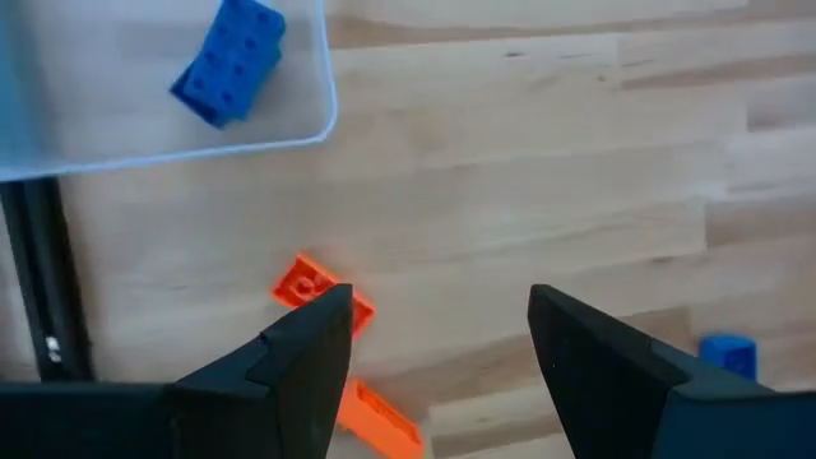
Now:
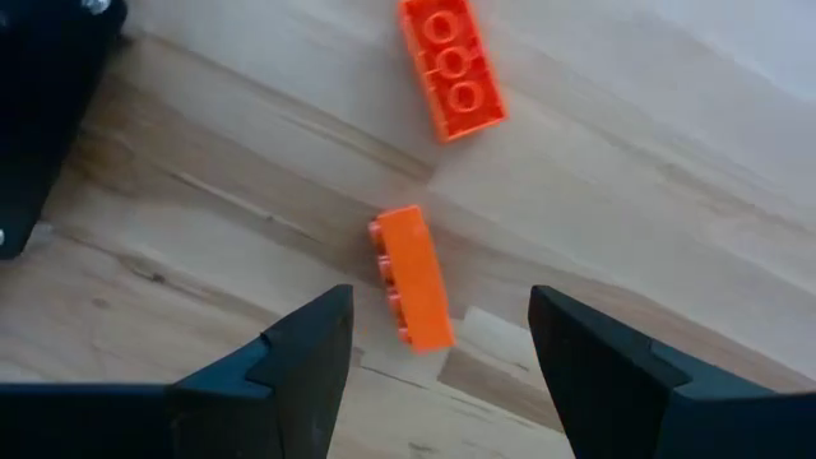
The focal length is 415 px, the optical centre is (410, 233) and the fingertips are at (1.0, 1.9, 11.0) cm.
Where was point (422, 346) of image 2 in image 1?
[398, 456]
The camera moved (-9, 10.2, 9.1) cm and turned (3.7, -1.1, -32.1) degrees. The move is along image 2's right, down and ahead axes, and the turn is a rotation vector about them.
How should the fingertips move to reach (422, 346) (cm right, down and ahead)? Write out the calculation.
In image 1: (398, 456)
Lens distortion: small
Without the rotation = (398, 456) rotated by (-3.7, 1.1, 32.1) degrees = (277, 449)
Disparity in x = 277 - 422 = -145 px
Pixels from centre = 277 - 410 = -133 px
Depth = (focal length * move right - pixels from centre * move ahead) / disparity = (415 * (-9) - (-133) * 9.1) / (-145) = (-3735 - (-1210.3)) / (-145) = -2524.7 / (-145) = 17.4 cm
Right of the camera = (x - centre x) * depth / focal length = (422 - 410) * 17.4 / 415 = 0.5 cm
Down from the camera = (y - centre y) * depth / focal length = (346 - 233) * 17.4 / 415 = 4.7 cm
From the fingertips = (right, down, depth) - fingertips = (0.5, 4.7, 17.4) - (1.0, 1.9, 11.0) = (-0.5, 2.8, 6.4) cm
Between the fingers? no
